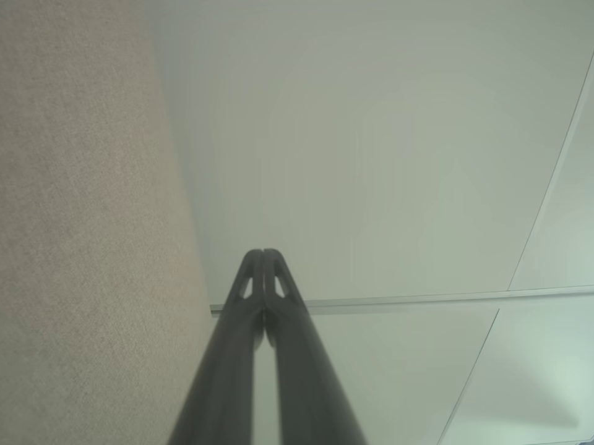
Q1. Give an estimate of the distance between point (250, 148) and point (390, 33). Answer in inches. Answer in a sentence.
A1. From point (250, 148) to point (390, 33) it is 12.9 inches.

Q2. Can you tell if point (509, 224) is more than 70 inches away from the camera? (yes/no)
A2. no

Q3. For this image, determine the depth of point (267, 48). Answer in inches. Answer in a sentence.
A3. Measured from the camera, point (267, 48) is 21.0 inches away.

